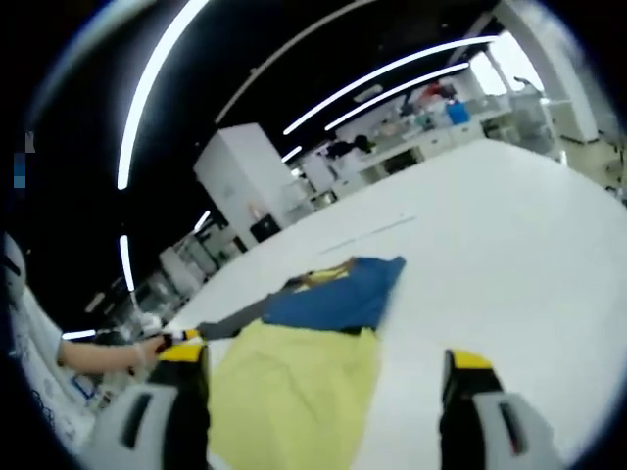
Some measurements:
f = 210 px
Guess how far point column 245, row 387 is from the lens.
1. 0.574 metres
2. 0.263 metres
2. 0.263 metres
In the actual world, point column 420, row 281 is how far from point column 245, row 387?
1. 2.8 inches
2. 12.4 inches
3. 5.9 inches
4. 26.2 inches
2. 12.4 inches
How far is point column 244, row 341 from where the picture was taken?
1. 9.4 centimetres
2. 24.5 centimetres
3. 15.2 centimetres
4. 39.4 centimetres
4. 39.4 centimetres
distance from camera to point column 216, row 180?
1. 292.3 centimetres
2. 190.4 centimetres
1. 292.3 centimetres
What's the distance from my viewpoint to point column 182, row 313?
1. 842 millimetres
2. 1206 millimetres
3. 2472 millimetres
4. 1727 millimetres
2. 1206 millimetres
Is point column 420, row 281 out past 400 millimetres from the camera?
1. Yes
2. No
2. No
